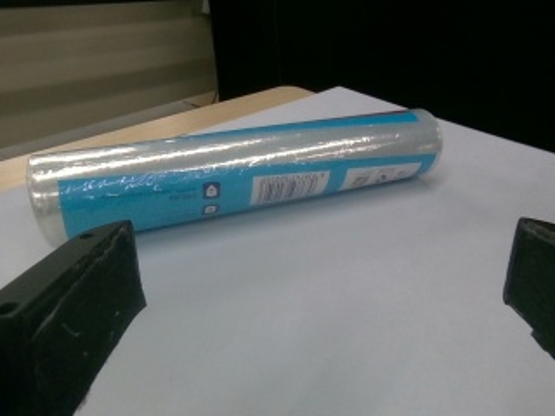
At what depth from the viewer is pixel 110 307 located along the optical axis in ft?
0.252

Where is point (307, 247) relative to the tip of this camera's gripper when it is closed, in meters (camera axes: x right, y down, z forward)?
(0.008, 0.020, 0.144)

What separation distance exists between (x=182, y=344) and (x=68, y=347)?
0.134 metres

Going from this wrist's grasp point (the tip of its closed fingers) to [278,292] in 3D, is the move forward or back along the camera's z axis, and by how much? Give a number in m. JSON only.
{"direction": "forward", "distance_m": 0.110}

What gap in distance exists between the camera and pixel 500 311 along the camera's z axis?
21.7 centimetres

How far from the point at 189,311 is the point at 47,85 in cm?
141.6

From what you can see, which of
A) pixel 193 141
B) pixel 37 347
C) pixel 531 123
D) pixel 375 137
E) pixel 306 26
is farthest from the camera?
pixel 306 26

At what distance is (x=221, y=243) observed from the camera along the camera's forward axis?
254 millimetres

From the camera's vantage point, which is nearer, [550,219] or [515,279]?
[515,279]

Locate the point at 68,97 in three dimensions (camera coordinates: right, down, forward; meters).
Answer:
(-0.763, -0.403, 1.373)

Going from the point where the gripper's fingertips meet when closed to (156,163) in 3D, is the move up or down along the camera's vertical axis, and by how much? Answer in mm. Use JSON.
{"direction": "up", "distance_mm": 34}

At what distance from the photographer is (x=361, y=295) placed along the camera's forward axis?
8.76 inches

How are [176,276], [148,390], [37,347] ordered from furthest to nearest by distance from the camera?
[176,276] > [148,390] > [37,347]

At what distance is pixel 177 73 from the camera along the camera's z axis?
5.475 feet

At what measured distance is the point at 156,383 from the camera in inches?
6.79

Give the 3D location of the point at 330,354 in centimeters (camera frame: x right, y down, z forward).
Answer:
(2.7, 7.4, 18.9)

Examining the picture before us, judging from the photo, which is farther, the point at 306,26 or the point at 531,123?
the point at 306,26

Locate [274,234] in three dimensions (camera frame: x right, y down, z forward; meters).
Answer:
(-0.002, 0.019, 0.265)

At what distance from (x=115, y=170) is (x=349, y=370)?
0.173 meters

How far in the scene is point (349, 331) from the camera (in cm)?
20.1

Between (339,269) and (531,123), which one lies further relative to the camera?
(531,123)

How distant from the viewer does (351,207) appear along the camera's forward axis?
0.298 m

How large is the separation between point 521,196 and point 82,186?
0.343 m

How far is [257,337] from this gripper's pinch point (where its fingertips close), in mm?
105

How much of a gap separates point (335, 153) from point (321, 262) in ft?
0.275

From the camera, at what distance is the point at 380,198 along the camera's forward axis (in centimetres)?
31.0

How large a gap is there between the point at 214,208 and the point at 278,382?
12.2 cm
